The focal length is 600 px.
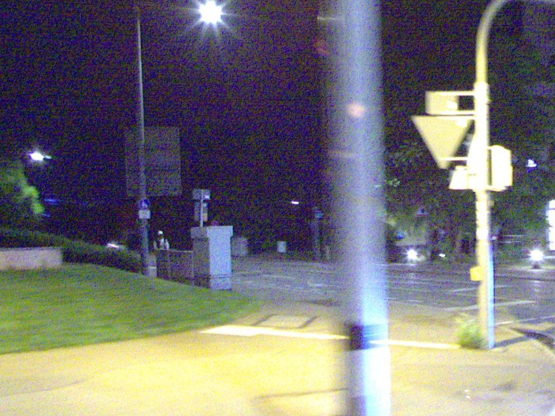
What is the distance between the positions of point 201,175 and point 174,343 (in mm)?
58551

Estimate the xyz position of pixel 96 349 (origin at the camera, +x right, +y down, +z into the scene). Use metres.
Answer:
(-2.22, 1.70, 7.78)

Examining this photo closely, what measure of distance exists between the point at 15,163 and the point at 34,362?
4532cm

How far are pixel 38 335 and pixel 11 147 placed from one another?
4441 centimetres

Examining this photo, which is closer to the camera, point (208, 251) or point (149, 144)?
point (208, 251)

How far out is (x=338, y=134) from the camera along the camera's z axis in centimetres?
415

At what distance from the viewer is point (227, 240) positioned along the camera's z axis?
18.7 metres

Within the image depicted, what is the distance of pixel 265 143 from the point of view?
54954 mm

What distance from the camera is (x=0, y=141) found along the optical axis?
49.6m

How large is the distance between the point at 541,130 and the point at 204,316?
2034 centimetres

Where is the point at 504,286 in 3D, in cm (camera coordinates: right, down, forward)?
(721, 238, 1816)

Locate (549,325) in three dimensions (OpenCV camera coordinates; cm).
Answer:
(505, 209, 1046)

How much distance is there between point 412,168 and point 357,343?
2124cm

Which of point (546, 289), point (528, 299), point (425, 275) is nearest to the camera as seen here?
point (528, 299)

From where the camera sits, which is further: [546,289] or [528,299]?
[546,289]

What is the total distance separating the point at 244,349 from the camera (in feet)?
25.4

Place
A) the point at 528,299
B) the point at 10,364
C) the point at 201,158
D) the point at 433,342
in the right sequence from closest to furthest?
1. the point at 10,364
2. the point at 433,342
3. the point at 528,299
4. the point at 201,158

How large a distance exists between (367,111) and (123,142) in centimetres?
2099

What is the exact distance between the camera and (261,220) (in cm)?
5056

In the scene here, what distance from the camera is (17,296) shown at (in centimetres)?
1013

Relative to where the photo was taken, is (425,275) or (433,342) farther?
(425,275)

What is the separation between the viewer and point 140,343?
825cm

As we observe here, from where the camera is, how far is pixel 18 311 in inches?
372
